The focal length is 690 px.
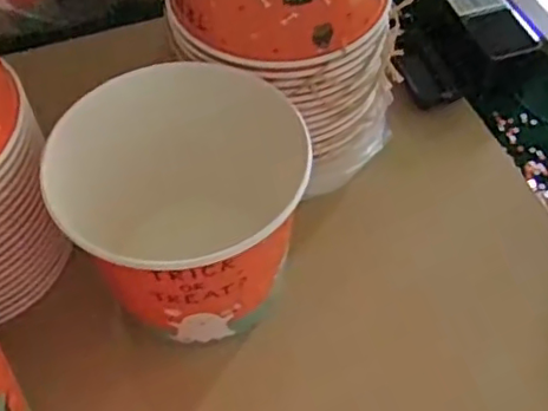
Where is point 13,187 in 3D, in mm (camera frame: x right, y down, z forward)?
(-169, -12, 448)

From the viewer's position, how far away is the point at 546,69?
0.66 metres

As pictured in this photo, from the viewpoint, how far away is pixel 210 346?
503mm

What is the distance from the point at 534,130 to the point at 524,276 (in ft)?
0.54

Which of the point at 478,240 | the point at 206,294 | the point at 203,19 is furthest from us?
the point at 478,240

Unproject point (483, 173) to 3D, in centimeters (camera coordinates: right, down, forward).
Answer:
(17.9, -2.8, 59.1)

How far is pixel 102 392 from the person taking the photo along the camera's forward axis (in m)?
0.48

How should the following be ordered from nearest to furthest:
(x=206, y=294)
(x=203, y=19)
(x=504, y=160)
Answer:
(x=206, y=294)
(x=203, y=19)
(x=504, y=160)

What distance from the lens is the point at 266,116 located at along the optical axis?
0.48 metres

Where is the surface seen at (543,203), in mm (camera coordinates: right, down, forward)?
(223, -1, 574)

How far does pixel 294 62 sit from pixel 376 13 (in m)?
0.07

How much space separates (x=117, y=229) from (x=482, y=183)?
30.2cm

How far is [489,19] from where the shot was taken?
0.66m

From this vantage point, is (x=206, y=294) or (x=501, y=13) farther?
(x=501, y=13)

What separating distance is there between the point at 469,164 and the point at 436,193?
4.4 cm

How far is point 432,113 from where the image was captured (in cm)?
62.7

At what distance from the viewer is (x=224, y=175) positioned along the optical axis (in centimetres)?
50.3

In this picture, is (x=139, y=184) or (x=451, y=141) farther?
(x=451, y=141)

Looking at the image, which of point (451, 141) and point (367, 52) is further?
point (451, 141)

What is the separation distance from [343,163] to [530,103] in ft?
0.67

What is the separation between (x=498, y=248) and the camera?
54.0cm

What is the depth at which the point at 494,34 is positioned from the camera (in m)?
0.66

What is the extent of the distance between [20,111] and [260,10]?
17.3cm
